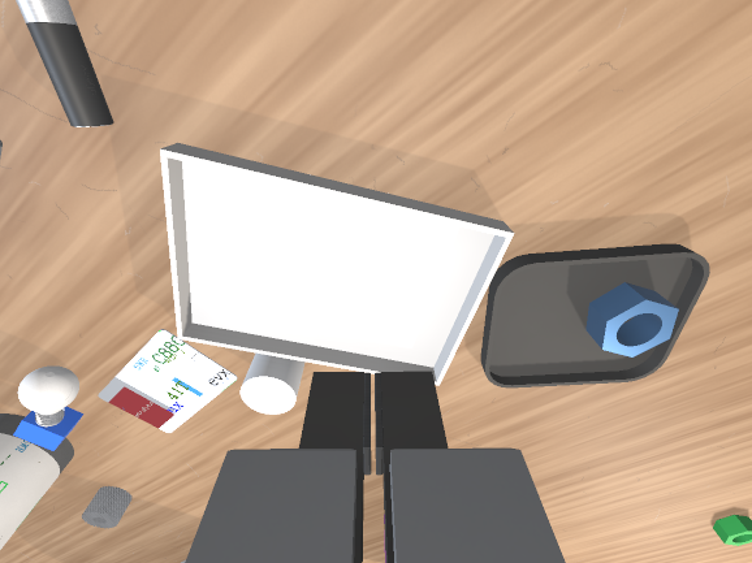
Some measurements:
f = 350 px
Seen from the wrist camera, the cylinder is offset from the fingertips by 2.1 in to the left.
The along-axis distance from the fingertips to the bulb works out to 3.0 in.
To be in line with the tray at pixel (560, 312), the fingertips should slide 4.0 in to the right.
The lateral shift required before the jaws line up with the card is 5.2 in to the left.
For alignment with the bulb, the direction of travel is left.
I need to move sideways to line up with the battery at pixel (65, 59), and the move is 4.2 in to the left.
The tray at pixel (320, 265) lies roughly 3.9 in from the fingertips.
